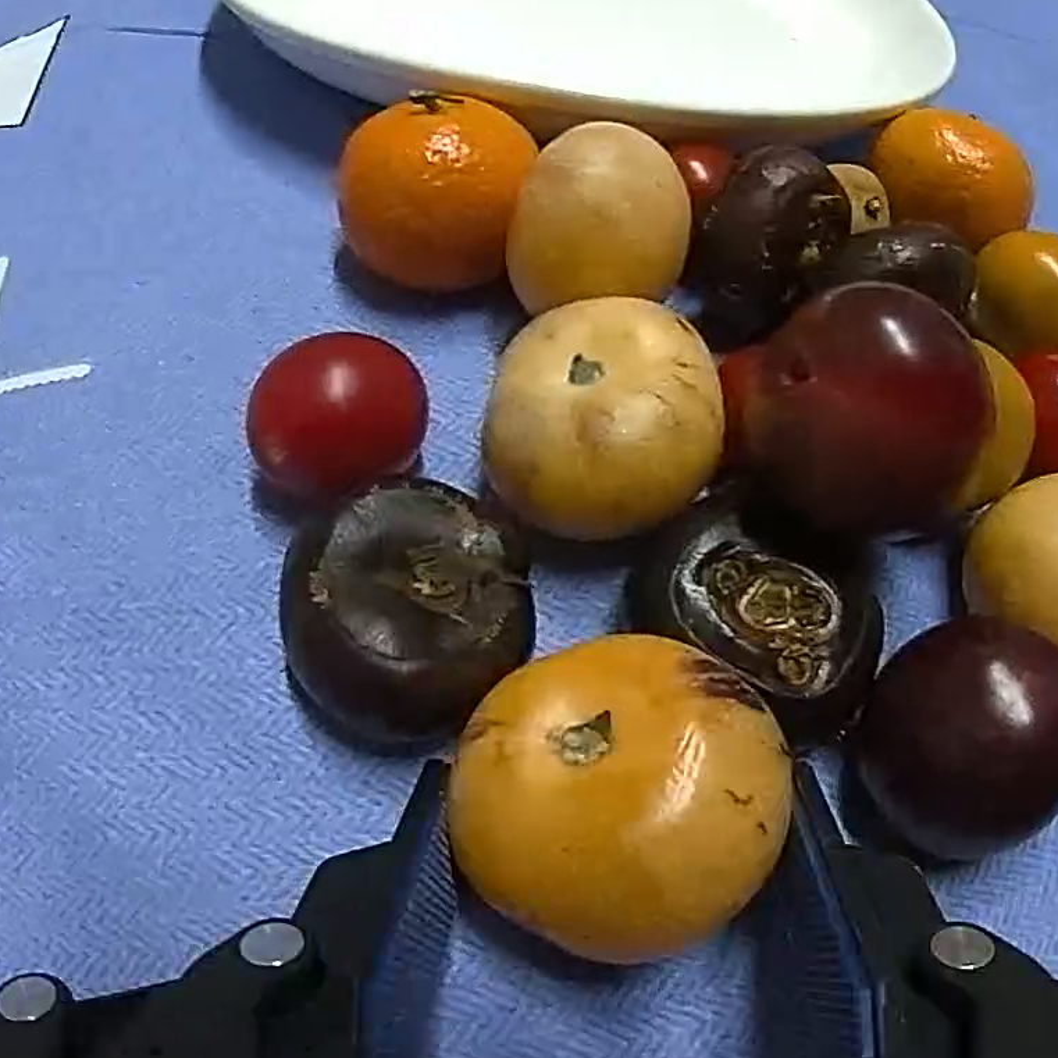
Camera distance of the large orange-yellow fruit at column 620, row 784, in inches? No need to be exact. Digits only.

4

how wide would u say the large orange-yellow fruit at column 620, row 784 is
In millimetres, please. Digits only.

43

